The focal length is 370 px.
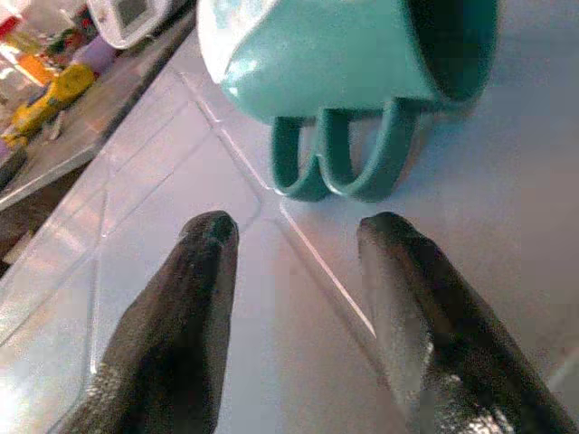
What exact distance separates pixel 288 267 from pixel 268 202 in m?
0.040

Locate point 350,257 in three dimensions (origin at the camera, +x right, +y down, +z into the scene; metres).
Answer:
(0.018, 0.013, 0.109)

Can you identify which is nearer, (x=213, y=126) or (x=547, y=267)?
(x=547, y=267)

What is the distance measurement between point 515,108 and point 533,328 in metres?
0.067

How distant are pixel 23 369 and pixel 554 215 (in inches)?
9.55

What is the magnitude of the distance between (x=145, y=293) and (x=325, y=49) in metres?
0.079

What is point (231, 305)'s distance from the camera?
0.099 meters

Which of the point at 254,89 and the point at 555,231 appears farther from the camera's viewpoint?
the point at 254,89

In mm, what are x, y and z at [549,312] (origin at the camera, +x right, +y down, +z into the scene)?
(51, 19, 72)

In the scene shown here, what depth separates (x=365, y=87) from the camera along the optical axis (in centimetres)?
10.8

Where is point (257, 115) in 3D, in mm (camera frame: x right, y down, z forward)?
(-13, -40, 151)

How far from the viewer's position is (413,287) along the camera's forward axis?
0.233 ft

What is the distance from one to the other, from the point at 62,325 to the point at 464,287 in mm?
208

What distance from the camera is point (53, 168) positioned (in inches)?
23.87

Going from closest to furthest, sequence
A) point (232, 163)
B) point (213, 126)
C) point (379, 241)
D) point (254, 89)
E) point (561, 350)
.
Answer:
point (561, 350) < point (379, 241) < point (254, 89) < point (232, 163) < point (213, 126)

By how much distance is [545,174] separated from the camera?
9.1 cm

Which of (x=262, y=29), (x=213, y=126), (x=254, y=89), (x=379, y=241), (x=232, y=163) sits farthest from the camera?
(x=213, y=126)

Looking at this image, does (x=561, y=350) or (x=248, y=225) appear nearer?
(x=561, y=350)

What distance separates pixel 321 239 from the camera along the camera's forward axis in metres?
0.122

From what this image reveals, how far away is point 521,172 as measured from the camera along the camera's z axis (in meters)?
0.095

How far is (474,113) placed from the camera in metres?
0.116

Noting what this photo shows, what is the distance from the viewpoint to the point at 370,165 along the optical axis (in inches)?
4.38

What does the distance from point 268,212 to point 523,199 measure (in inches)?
3.50
